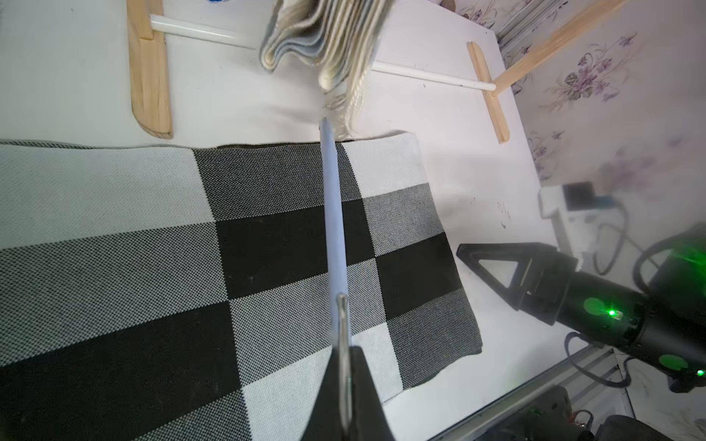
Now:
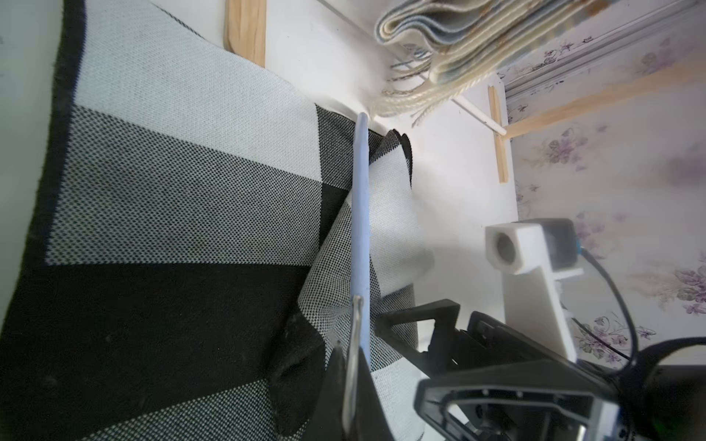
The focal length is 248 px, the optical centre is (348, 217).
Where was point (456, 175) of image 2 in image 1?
[426, 153]
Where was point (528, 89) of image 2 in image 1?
[527, 26]
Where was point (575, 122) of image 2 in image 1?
[591, 44]
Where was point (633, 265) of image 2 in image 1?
[705, 198]
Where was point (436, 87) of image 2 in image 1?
[335, 85]
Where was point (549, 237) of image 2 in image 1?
moved
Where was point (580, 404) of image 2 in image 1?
moved
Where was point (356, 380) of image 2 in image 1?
on the gripper
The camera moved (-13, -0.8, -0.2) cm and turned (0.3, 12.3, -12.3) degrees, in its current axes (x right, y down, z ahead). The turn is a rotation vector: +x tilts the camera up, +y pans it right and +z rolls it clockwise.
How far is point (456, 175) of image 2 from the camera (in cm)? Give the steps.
In image 1: (426, 153)
Lens distortion: small
Corrected for the turn = (426, 153) rotated by (-0.3, -12.3, 12.3) degrees = (382, 169)
Shift in x = 382 − 456 = -74 px
Pixels from centre = 382 − 348 = 34 px
Depth = (focal length × move right − pixels from centre × move ahead) / shift = (248 × (-13) − 34 × (-0.2)) / (-74) = (-3224 − (-6.8)) / (-74) = -3217.2 / (-74) = 43.5 cm
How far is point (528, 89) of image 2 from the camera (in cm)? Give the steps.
In image 1: (527, 26)
Lens distortion: small, but non-square pixels can throw off triangulation
Depth by eye ≈ 73.3 cm
